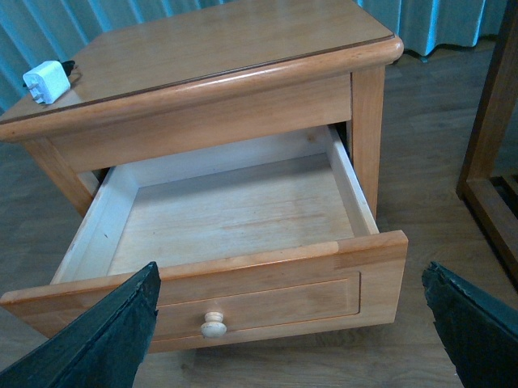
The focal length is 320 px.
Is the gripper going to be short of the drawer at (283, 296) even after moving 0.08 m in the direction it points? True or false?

True.

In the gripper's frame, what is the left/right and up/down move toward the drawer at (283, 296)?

Right by 0.014 m; down by 0.162 m.

